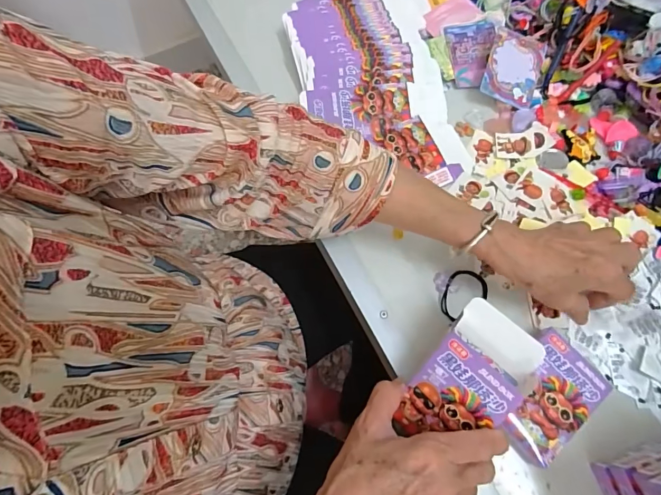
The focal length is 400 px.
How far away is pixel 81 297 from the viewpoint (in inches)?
8.19

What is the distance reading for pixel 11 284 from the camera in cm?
17.8

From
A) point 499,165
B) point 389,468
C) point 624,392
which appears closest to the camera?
point 389,468

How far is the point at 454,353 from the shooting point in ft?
1.015

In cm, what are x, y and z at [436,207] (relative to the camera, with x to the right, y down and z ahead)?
(8.3, -3.1, 31.0)

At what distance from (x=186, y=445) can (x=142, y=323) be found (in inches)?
3.40

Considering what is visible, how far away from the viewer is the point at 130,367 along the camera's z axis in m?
0.222

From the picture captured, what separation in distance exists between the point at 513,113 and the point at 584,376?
0.283 m

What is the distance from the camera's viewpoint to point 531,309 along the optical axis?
378 mm

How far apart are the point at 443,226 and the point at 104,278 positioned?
23.0cm

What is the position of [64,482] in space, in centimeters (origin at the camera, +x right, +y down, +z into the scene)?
(-11.5, 10.2, 18.5)

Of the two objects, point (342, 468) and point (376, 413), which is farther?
point (376, 413)

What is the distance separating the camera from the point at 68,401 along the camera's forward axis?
0.646 ft

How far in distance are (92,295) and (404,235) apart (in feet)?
0.910

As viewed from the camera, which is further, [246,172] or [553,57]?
[553,57]

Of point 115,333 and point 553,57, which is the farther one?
point 553,57

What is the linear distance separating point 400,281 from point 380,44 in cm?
27.6

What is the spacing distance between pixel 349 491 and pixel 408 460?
4.2cm

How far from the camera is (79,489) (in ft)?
0.630

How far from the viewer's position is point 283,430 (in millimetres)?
398

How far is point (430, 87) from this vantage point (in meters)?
0.454

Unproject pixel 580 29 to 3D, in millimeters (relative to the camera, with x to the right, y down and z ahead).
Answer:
(287, -251, 441)

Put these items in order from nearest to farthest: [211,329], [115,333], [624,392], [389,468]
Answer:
[115,333], [389,468], [211,329], [624,392]
